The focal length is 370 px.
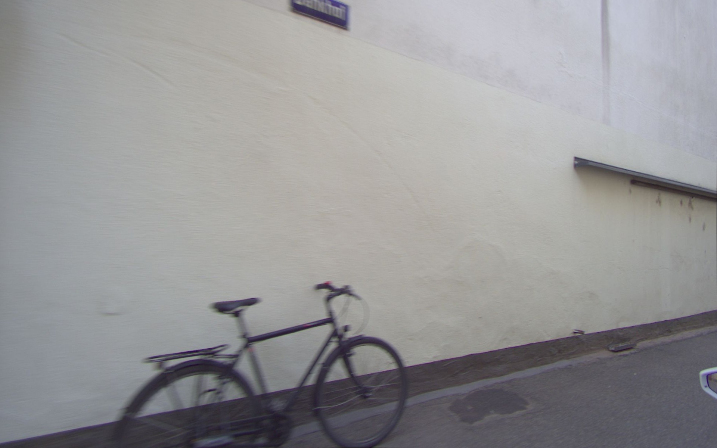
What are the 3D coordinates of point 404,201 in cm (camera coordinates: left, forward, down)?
(-37, 319, -21)

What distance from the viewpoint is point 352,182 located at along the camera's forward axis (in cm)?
294

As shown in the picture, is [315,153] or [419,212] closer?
[315,153]

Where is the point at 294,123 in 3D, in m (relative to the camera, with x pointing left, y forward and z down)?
(0.49, 2.67, -0.72)

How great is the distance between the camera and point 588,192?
4.67 meters

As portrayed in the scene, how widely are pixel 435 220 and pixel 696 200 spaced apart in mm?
5983

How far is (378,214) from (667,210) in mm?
5433

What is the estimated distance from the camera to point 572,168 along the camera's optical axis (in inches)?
177

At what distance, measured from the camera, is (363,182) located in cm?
300

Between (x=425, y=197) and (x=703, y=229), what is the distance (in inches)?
255

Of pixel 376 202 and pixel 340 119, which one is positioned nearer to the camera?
pixel 340 119

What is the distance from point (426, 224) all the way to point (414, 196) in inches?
11.2

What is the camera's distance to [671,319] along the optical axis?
5.97 metres

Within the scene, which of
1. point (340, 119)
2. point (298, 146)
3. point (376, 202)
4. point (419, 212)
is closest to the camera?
point (298, 146)

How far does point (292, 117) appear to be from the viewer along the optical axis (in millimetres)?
2662

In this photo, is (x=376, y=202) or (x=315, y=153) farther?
(x=376, y=202)

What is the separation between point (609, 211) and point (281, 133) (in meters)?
4.54

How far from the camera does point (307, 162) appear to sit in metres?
2.74

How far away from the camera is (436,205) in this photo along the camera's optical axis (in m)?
3.37

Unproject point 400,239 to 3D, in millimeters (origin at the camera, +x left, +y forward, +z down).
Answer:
(-341, 3176, 110)

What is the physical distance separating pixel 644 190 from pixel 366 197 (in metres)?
4.80

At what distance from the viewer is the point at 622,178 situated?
5.11m

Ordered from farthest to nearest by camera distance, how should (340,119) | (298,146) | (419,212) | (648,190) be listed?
1. (648,190)
2. (419,212)
3. (340,119)
4. (298,146)
